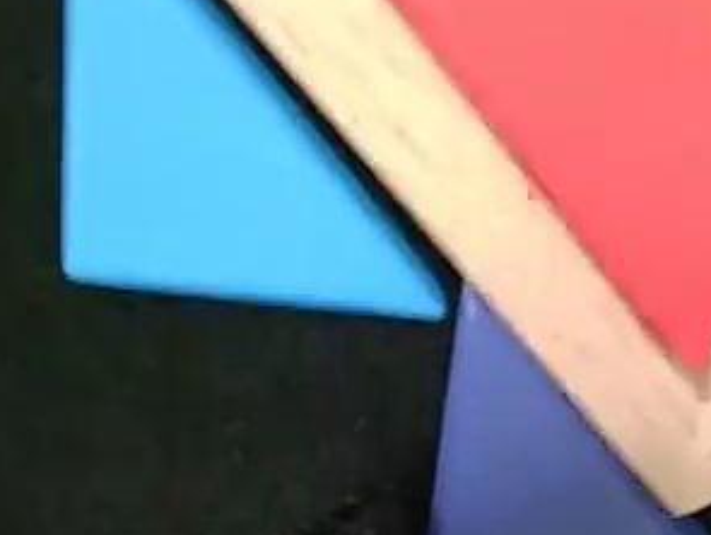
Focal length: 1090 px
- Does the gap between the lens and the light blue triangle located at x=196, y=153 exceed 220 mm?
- No.
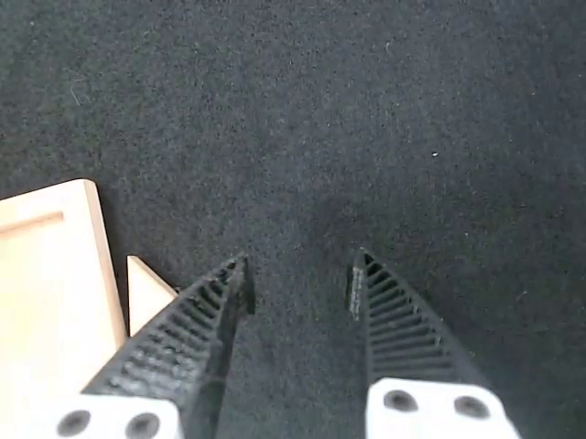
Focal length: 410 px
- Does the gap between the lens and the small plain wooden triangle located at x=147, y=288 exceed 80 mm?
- Yes.
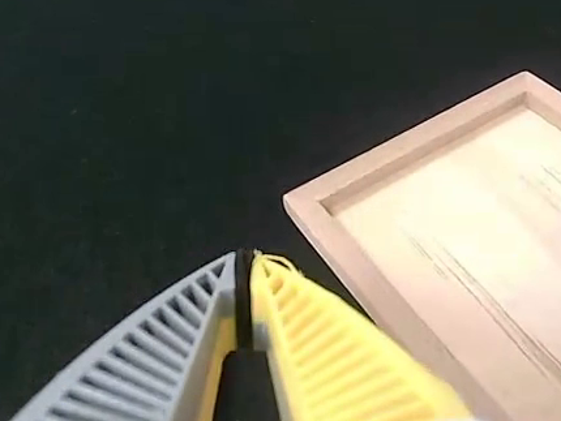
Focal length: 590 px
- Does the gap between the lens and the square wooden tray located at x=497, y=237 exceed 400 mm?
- No.
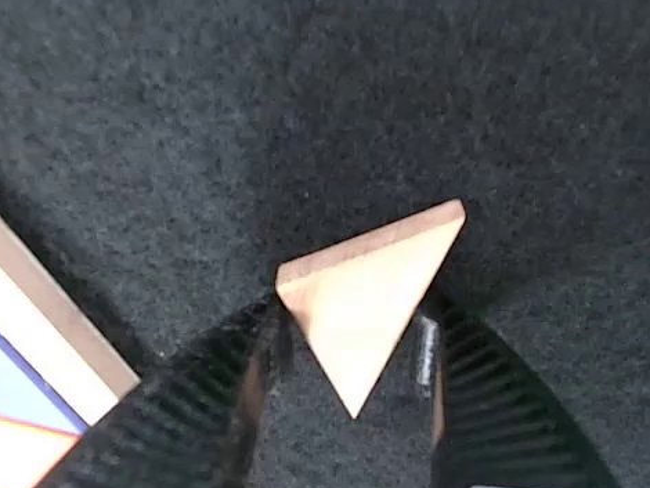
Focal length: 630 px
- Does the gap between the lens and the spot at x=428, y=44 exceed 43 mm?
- Yes.
